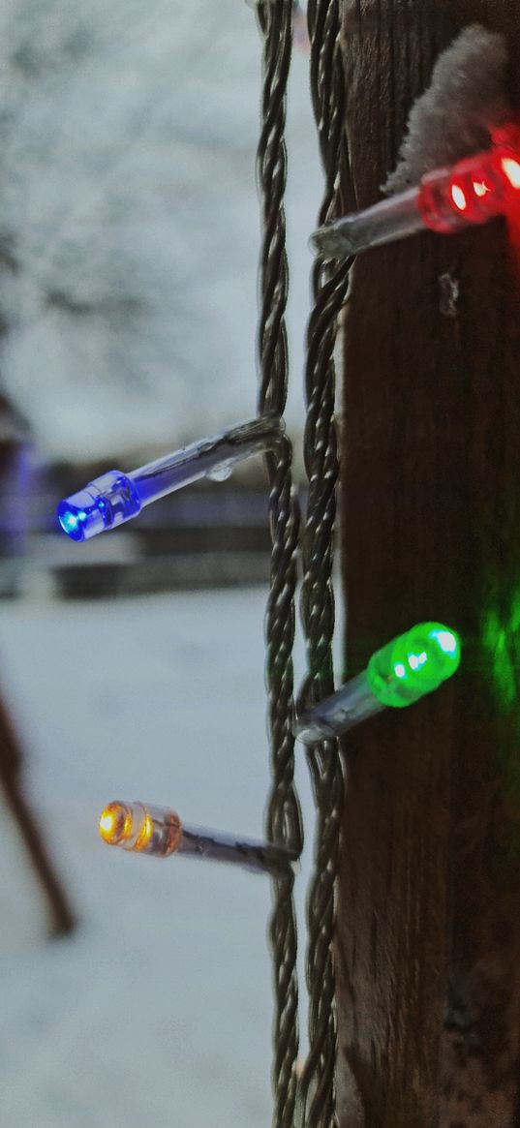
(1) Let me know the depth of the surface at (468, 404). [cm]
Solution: approximately 12.3 cm
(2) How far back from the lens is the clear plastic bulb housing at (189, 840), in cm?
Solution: approximately 12.8 cm
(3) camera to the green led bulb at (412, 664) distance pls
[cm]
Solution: approximately 11.5 cm
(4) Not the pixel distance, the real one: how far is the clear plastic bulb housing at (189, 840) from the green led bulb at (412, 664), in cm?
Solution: approximately 3.3 cm
